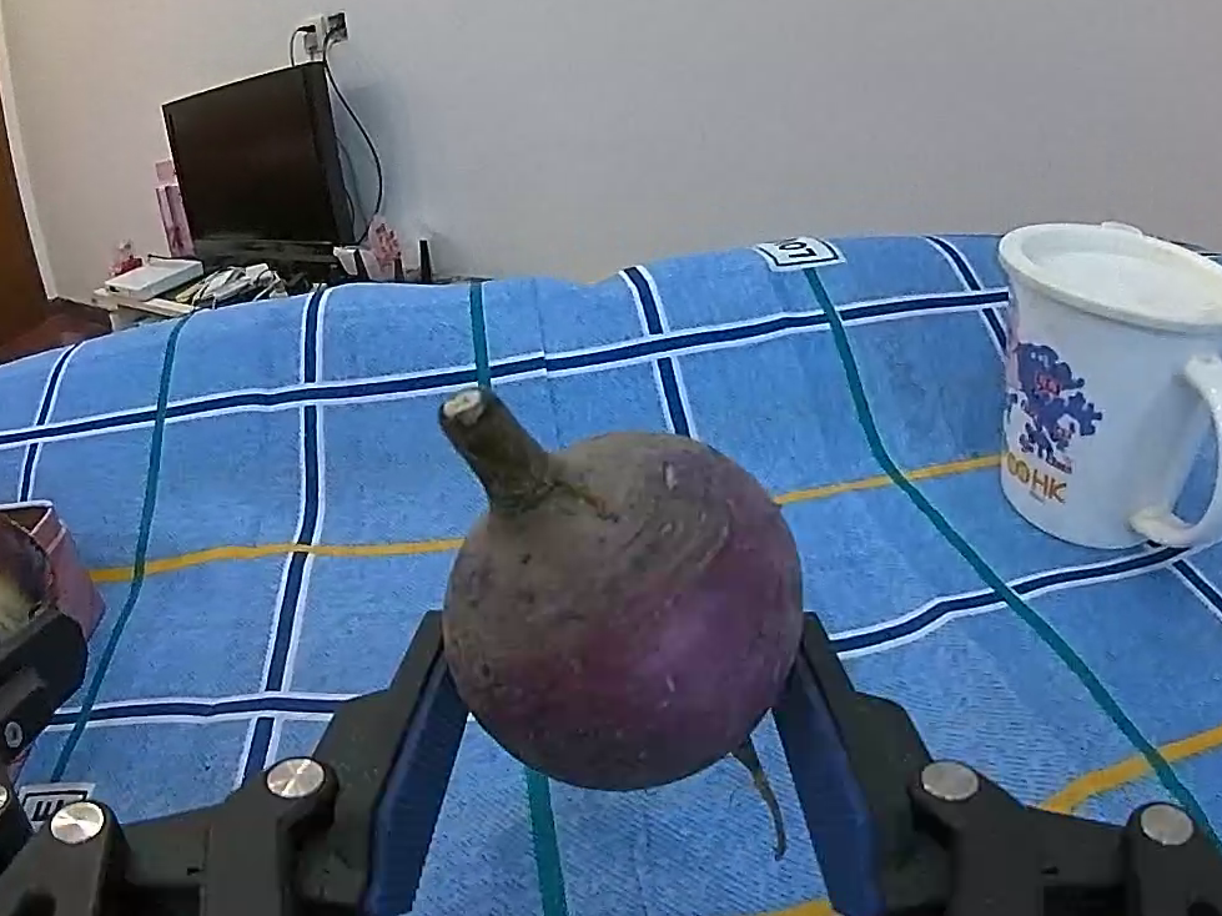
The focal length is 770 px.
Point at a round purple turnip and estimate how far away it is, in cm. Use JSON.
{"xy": [620, 603], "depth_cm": 8.6}
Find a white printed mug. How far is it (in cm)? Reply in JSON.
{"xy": [1105, 397], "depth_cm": 21.2}
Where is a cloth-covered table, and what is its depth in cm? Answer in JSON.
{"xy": [1167, 758], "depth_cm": 15.1}
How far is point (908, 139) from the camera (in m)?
1.079
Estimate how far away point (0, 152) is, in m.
2.987
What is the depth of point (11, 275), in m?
3.217
